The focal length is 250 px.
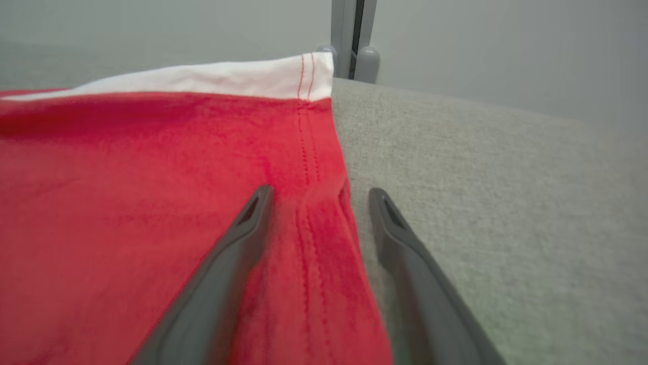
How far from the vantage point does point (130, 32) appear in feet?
1.507

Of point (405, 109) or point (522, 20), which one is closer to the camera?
point (405, 109)

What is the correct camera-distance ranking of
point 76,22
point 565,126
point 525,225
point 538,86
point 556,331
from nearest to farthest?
point 556,331 < point 525,225 < point 565,126 < point 538,86 < point 76,22

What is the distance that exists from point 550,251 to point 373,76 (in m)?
0.410

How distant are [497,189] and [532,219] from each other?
17 mm

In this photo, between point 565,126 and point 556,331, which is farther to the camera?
point 565,126

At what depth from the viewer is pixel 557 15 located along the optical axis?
306 mm

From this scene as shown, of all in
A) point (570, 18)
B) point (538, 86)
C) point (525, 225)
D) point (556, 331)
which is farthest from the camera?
point (538, 86)

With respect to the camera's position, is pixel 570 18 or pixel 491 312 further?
pixel 570 18

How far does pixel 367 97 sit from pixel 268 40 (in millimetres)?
338

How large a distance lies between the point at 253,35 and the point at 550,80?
485 millimetres

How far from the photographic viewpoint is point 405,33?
0.377 m

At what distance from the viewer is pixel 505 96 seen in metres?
0.408

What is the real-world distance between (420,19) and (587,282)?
0.390 m

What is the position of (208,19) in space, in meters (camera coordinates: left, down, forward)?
(0.195, -0.273, 0.414)

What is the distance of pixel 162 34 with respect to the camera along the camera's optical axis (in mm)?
454

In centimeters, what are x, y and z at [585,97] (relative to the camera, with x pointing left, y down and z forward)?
(-41.8, -13.1, 37.1)

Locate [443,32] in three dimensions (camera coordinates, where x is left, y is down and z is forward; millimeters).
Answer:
(-180, -219, 362)

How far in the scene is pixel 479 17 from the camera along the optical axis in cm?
33.4

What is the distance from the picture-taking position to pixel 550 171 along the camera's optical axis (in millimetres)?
115

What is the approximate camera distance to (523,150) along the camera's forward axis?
0.125 m

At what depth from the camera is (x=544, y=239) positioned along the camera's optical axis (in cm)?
9.1

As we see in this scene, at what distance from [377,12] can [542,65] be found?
260mm
